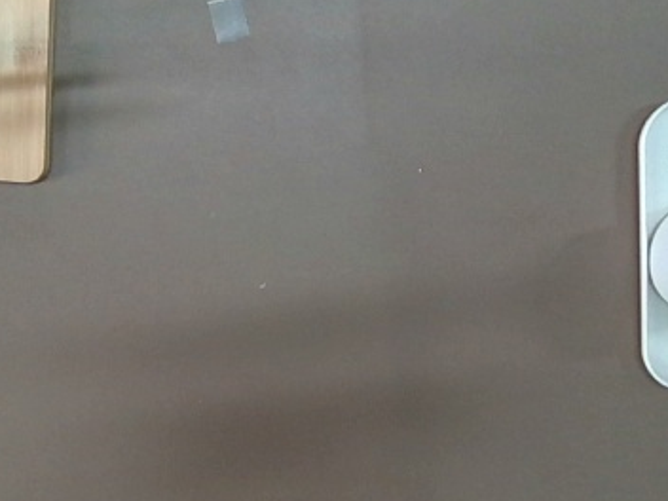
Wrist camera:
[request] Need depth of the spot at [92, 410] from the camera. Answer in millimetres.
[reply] 553mm
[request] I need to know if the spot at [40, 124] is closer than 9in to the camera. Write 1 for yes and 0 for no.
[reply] 0
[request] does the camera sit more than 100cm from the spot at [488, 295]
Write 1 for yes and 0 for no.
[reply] 0
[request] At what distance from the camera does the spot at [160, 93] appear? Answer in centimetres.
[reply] 52.8cm
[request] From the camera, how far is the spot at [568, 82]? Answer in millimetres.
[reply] 544mm
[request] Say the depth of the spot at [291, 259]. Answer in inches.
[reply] 21.6in
